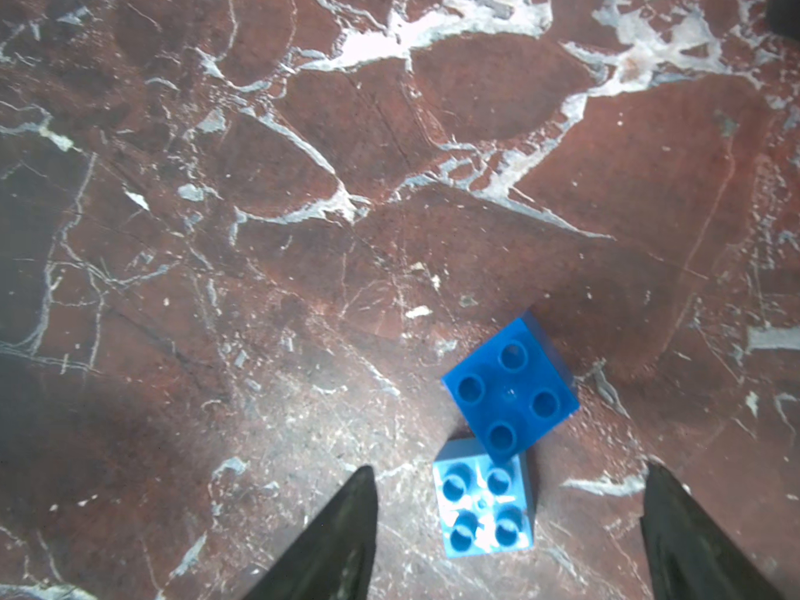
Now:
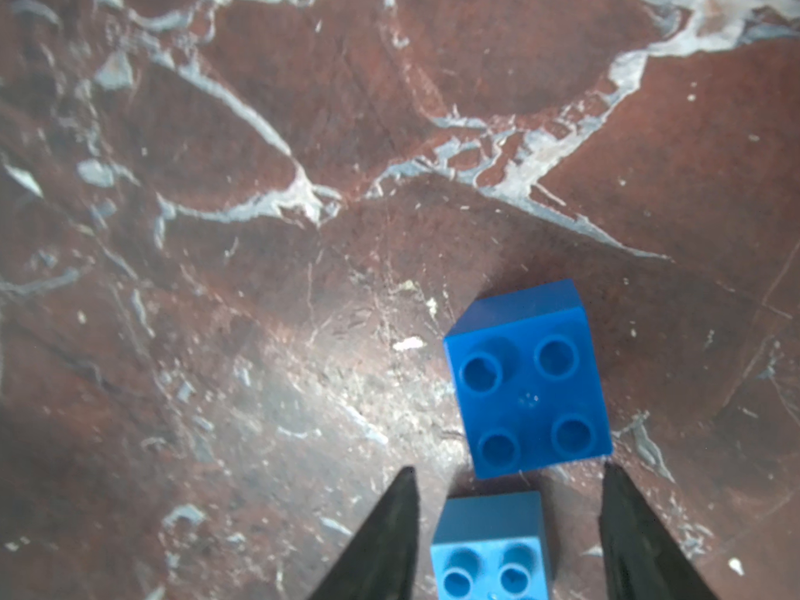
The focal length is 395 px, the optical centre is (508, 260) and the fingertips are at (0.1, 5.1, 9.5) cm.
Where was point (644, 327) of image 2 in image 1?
[597, 291]
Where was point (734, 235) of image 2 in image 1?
[658, 218]
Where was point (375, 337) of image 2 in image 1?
[392, 307]
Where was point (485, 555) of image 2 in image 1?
[476, 469]
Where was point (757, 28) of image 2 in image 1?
[661, 76]
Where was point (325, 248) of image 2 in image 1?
[356, 240]
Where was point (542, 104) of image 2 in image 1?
[515, 131]
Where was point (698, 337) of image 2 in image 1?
[639, 297]
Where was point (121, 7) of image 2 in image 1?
[222, 78]
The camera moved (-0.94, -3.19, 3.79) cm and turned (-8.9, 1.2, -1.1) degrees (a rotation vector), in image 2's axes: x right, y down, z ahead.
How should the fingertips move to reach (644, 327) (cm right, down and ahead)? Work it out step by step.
Match in image 1: (597, 291)
Lens distortion: small
With the camera's turn undone = (597, 291) rotated by (8.9, -1.2, 1.1) degrees = (588, 231)
Disparity in y = 231 - 327 = -96 px
Pixels from centre = 231 - 260 = -29 px
Depth = (focal length * move down - pixels from centre * move ahead) / disparity = (395 * (-3.19) - (-29) * 3.79) / (-96) = (-1260.05 - (-109.91)) / (-96) = -1150.14 / (-96) = 12.0 cm
Right of the camera ~ 4.2 cm
Down from the camera ~ 1.9 cm
From the fingertips = (right, down, depth) - fingertips = (4.2, 1.9, 12.0) - (0.1, 5.1, 9.5) = (4.1, -3.2, 2.5) cm
Between the fingers? no
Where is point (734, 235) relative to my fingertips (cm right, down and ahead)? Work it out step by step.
Match in image 1: (658, 218)
Lens distortion: small
With the camera's turn undone = (658, 218) rotated by (8.9, -1.2, 1.1) degrees = (654, 158)
Disparity in x = 654 - 734 = -80 px
Pixels from centre = 654 - 508 = 146 px
Depth = (focal length * move right - pixels from centre * move ahead) / disparity = (395 * (-0.94) - 146 * 3.79) / (-80) = (-371.3 - 553.34) / (-80) = -924.64 / (-80) = 11.6 cm
Right of the camera = (x - centre x) * depth / focal length = (734 - 508) * 11.6 / 395 = 6.6 cm
Down from the camera = (y - centre y) * depth / focal length = (235 - 260) * 11.6 / 395 = -0.7 cm
From the fingertips = (right, down, depth) - fingertips = (6.6, -0.7, 11.6) - (0.1, 5.1, 9.5) = (6.5, -5.8, 2.1) cm
Between the fingers? no
